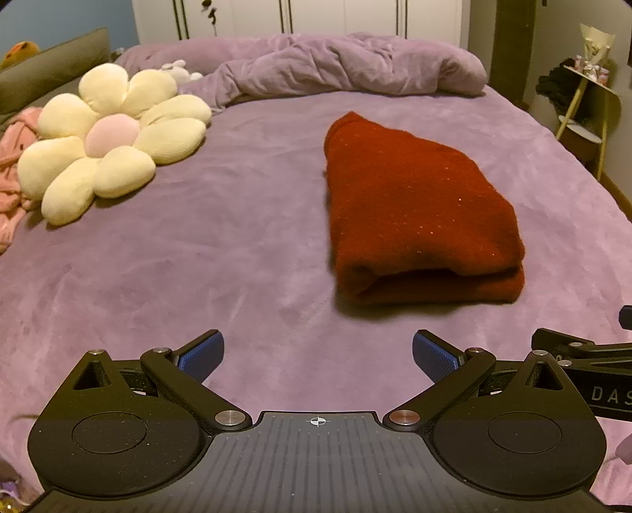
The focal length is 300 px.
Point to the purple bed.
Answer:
[245, 253]

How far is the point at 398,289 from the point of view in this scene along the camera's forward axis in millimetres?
278

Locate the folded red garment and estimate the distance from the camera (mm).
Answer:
(415, 205), 273 mm

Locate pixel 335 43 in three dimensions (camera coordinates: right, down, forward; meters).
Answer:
(0.057, -0.696, 0.758)

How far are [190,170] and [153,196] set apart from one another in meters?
0.097

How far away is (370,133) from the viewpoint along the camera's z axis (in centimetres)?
38.2

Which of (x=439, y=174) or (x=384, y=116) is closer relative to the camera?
(x=439, y=174)

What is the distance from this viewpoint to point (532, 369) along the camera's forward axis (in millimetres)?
71

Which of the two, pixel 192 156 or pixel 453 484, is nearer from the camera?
pixel 453 484

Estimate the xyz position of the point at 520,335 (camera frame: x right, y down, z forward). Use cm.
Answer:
(21.3, 7.8, 25.2)

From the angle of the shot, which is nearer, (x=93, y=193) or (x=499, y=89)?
(x=93, y=193)

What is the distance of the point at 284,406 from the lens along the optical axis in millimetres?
231

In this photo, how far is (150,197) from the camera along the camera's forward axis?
0.494 m

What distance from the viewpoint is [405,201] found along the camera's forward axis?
276 millimetres

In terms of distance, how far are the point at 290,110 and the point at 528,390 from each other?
825mm

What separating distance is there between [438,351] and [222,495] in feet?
0.323

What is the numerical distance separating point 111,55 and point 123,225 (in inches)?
72.31

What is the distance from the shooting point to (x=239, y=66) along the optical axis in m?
0.780

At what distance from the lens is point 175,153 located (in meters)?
0.573
